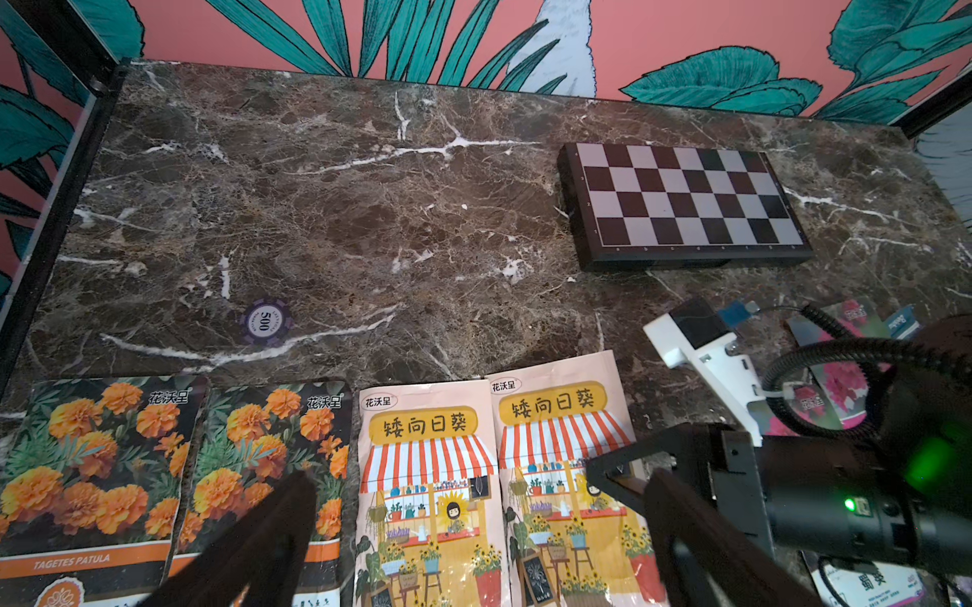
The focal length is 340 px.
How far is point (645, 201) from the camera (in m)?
0.377
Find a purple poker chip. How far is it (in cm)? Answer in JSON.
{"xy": [268, 321], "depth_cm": 29.4}
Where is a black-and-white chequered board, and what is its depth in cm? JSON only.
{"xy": [676, 207], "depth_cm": 38.2}
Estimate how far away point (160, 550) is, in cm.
22.7
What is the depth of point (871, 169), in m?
0.514
